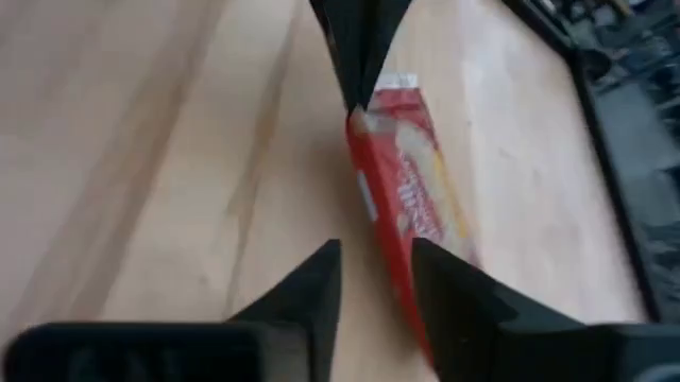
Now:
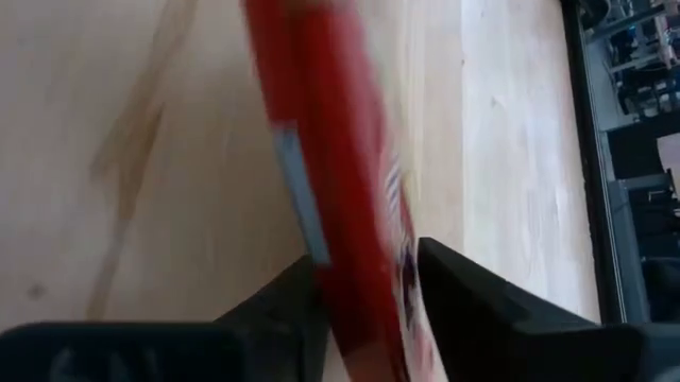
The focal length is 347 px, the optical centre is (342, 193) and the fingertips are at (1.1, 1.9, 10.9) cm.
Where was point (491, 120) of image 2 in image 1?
[501, 166]
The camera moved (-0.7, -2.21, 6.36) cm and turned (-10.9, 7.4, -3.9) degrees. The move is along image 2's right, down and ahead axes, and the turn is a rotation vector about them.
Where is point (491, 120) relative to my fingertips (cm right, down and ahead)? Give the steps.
Match in image 1: (501, 166)
Lens distortion: small
With the camera's turn undone = (501, 166) rotated by (10.9, -7.4, 3.9) degrees = (457, 110)
Disparity in x = 457 − 491 = -34 px
Pixels from centre = 457 − 342 = 115 px
Depth = (focal length × move right − pixels from centre × move ahead) / disparity = (347 × (-0.7) − 115 × 6.36) / (-34) = (-242.9 − 731.4) / (-34) = -974.3 / (-34) = 28.7 cm
Right of the camera = (x − centre x) × depth / focal length = (491 − 342) × 28.7 / 347 = 12.3 cm
Down from the camera = (y − centre y) × depth / focal length = (120 − 193) × 28.7 / 347 = -6.0 cm
From the fingertips = (right, down, depth) − fingertips = (12.3, -6.0, 28.7) − (1.1, 1.9, 10.9) = (11.2, -7.9, 17.8) cm
Between the fingers? no
